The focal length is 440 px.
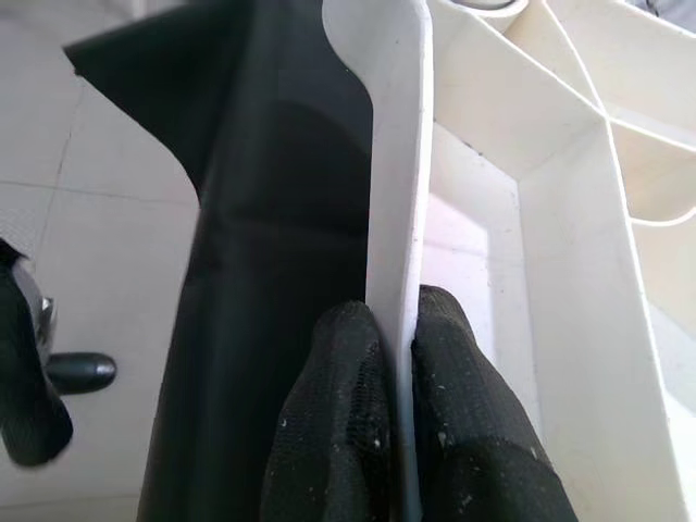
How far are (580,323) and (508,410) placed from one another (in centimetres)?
11.2

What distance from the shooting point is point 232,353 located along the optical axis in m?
0.128

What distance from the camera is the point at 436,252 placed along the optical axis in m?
0.162

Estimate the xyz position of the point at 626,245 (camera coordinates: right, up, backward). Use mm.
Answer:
(94, 4, -147)

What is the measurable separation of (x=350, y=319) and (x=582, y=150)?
0.147m

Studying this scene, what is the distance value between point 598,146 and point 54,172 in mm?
993

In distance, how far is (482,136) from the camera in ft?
0.611

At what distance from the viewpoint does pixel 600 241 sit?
157mm

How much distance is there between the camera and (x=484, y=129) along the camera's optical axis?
0.602 feet

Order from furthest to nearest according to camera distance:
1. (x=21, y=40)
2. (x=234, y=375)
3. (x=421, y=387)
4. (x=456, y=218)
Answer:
(x=21, y=40) → (x=456, y=218) → (x=234, y=375) → (x=421, y=387)

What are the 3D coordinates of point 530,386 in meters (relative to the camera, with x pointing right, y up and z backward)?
(0.066, -0.047, -0.158)

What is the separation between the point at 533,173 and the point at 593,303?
0.067m

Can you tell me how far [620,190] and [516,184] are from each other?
0.158 feet

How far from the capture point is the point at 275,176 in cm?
16.5

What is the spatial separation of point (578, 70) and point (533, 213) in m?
0.062

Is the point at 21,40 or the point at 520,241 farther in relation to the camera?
the point at 21,40

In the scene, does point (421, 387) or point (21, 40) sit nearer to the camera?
point (421, 387)

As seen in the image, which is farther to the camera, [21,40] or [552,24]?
[21,40]

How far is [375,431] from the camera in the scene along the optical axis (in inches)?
2.34

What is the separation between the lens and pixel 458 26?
0.152 metres

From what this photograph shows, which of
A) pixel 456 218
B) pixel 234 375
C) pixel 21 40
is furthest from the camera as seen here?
pixel 21 40

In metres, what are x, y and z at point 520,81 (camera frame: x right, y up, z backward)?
(0.065, 0.066, -0.165)

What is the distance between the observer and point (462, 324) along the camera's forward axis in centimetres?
7.5
